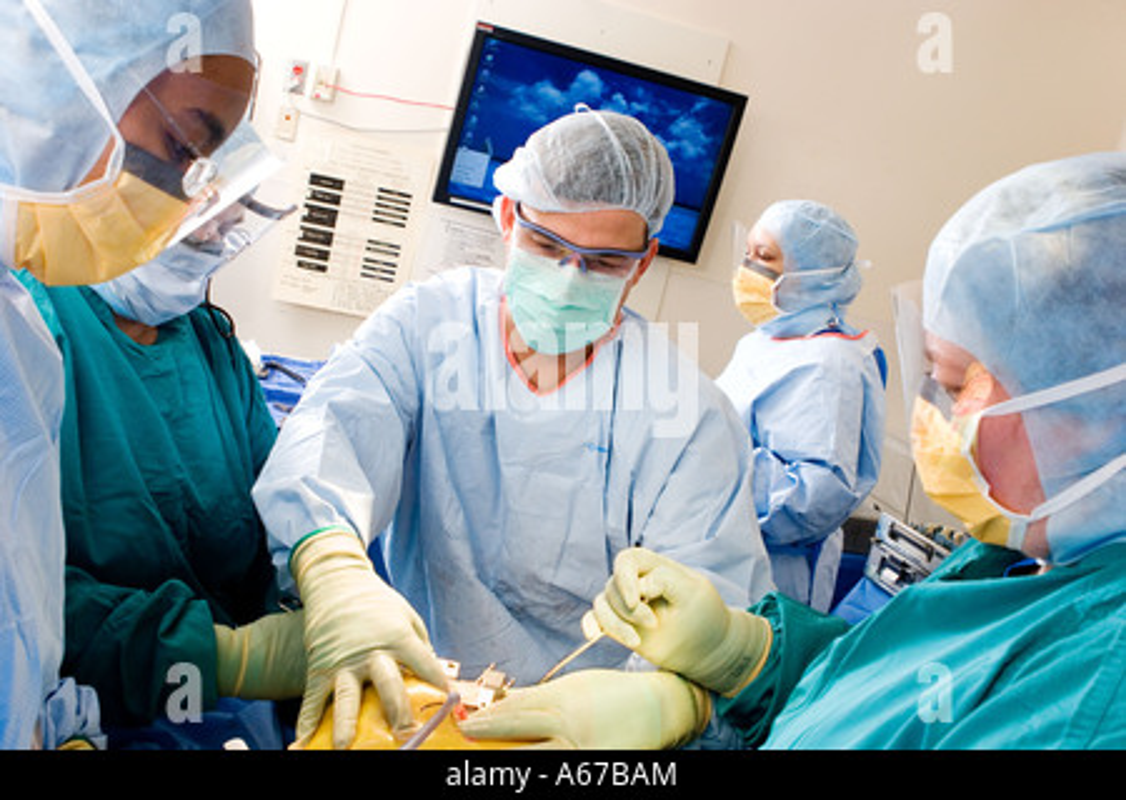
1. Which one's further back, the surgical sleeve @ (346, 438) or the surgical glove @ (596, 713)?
The surgical sleeve
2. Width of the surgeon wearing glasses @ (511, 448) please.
2.0 feet
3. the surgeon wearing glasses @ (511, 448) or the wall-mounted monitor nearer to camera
The surgeon wearing glasses
